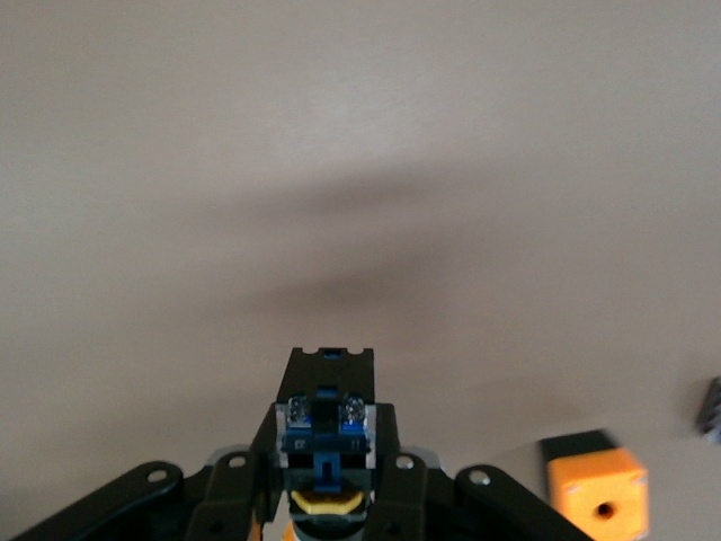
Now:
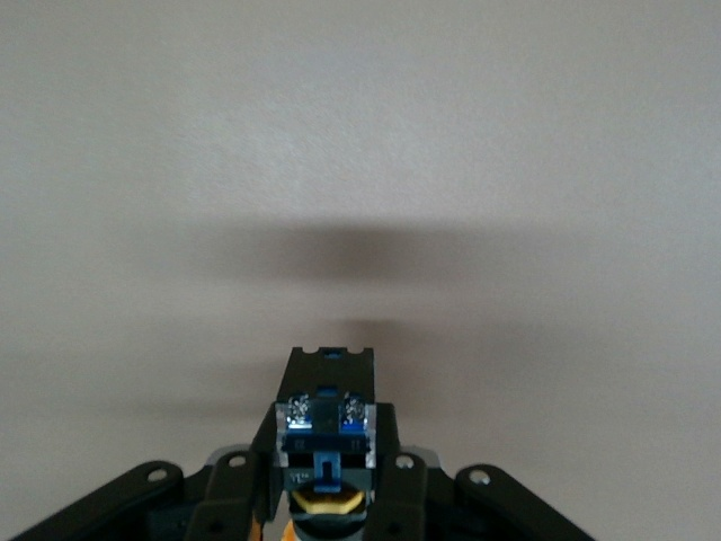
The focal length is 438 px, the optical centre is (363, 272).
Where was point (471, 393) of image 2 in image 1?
[625, 247]
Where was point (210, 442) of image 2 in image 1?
[474, 309]
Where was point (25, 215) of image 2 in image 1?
[353, 197]
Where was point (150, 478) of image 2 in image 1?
on the gripper
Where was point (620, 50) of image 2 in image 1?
[696, 17]
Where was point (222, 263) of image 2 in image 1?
[471, 200]
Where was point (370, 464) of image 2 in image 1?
moved
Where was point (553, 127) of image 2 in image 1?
[659, 75]
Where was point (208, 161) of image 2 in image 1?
[457, 141]
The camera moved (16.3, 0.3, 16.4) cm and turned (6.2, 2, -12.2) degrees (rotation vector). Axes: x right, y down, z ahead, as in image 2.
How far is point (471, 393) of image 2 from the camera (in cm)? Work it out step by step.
Same point in image 1: (625, 247)
Lens distortion: small
Without the rotation = (625, 247) rotated by (-6.2, -2, 12.2) degrees = (601, 348)
Parallax in x = 601 - 471 = 130 px
Pixels from centre = 601 - 363 = 238 px
Depth = (focal length × move right - pixels from centre × move ahead) / parallax = (438 × 16.3 - 238 × 16.4) / 130 = (7139.4 - 3903.2) / 130 = 3236.2 / 130 = 24.9 cm
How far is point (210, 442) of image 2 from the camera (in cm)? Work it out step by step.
Same point in image 1: (474, 309)
Lens distortion: small
Without the rotation = (474, 309) rotated by (-6.2, -2, 12.2) degrees = (444, 378)
Parallax in x = 444 - 210 = 234 px
Pixels from centre = 444 - 363 = 81 px
Depth = (focal length × move right - pixels from centre × move ahead) / parallax = (438 × 16.3 - 81 × 16.4) / 234 = (7139.4 - 1328.4) / 234 = 5811 / 234 = 24.8 cm
